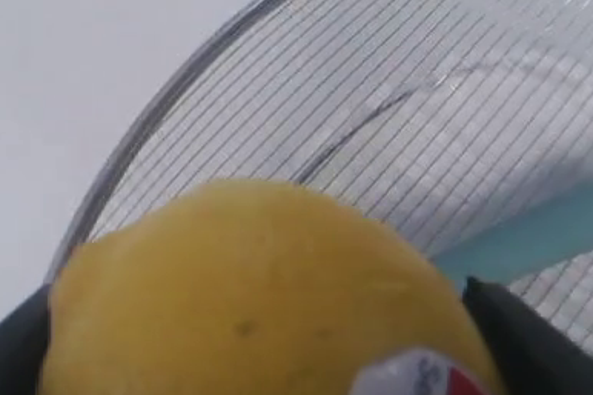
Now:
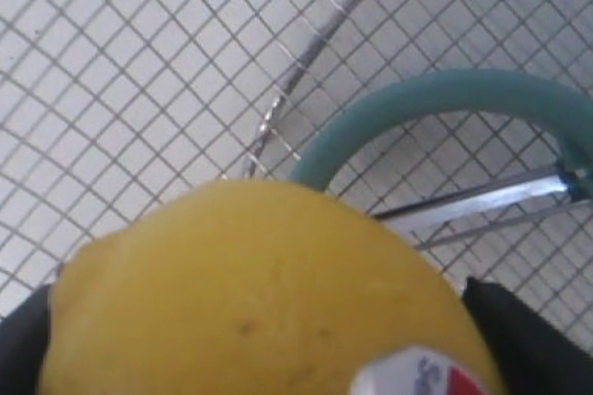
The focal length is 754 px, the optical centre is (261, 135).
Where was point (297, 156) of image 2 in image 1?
hidden
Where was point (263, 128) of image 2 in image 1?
hidden
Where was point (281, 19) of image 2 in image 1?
hidden
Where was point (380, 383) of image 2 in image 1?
moved
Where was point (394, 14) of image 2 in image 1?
hidden
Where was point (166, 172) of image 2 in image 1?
hidden
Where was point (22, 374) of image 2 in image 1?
on the gripper
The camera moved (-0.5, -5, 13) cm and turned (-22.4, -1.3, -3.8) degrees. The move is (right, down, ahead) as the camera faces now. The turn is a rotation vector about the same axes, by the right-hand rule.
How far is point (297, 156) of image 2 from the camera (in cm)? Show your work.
Match in image 1: hidden, so can't triangulate
Estimated depth ≈ 16.0 cm
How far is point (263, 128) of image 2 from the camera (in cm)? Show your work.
Match in image 1: hidden, so can't triangulate
Estimated depth ≈ 15.9 cm
